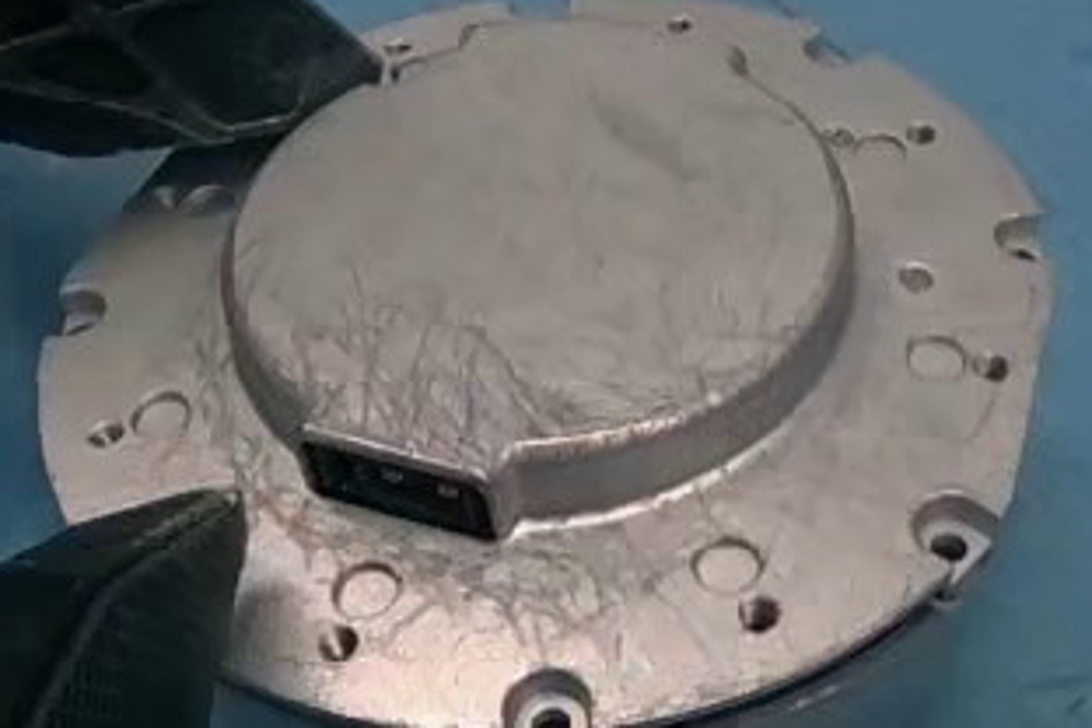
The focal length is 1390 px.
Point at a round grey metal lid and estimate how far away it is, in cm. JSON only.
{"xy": [607, 355], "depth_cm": 11.5}
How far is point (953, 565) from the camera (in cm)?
10.9
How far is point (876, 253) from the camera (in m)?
0.129
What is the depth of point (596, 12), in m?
0.152
